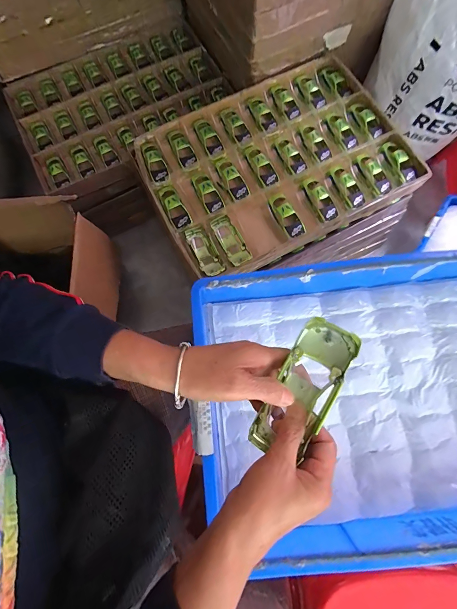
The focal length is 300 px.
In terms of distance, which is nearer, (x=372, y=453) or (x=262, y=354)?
(x=262, y=354)

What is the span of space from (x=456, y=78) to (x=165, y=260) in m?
0.941

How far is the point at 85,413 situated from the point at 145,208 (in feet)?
2.832

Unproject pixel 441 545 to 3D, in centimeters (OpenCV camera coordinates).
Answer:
(24.7, 27.9, 34.6)

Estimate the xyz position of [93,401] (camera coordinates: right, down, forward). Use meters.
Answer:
(-0.144, 0.104, 0.319)

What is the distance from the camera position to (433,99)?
2.622 ft

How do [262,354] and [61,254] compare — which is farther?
[61,254]

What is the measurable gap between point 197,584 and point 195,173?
0.781 m

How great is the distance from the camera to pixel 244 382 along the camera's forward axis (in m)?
0.248

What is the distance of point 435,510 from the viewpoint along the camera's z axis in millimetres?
406

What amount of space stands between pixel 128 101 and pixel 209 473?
3.485ft

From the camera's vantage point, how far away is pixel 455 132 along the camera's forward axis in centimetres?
87.5

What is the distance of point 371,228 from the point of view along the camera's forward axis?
875 millimetres

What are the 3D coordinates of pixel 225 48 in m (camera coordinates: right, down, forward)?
(-0.012, -1.010, 1.178)

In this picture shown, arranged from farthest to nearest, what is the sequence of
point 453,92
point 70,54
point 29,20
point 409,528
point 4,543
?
1. point 70,54
2. point 29,20
3. point 453,92
4. point 409,528
5. point 4,543

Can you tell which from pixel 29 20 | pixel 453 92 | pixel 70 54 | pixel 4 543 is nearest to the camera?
pixel 4 543

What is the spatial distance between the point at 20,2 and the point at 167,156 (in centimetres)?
59.8

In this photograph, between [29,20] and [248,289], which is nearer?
[248,289]

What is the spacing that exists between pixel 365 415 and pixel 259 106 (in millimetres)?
793

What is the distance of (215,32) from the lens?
1.121 meters

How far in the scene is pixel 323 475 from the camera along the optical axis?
0.253 meters

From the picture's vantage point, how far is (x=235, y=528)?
23.1cm

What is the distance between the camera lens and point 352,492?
0.416 meters
